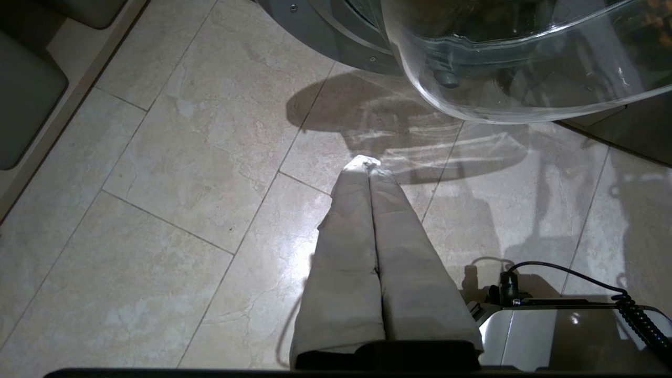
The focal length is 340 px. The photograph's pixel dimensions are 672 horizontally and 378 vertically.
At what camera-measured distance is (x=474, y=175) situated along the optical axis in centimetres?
78.4

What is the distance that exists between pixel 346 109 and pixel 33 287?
2.657 ft

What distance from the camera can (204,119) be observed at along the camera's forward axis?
832mm

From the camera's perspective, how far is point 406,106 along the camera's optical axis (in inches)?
32.15

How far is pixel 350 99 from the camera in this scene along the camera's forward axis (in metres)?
0.836

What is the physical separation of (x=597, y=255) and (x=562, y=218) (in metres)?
0.108

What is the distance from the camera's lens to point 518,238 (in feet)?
2.486

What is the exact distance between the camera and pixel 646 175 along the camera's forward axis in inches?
30.64

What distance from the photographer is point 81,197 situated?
793 millimetres

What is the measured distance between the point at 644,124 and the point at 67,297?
1.283 metres

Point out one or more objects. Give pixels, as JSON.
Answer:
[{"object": "black cable", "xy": [579, 271]}]

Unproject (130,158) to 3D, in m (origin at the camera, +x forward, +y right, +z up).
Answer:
(0.812, -0.482, 0.078)

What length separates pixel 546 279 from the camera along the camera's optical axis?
0.739 m

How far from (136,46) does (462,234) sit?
92.6cm

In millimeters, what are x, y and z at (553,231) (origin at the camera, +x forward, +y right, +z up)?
(759, 493, -90)
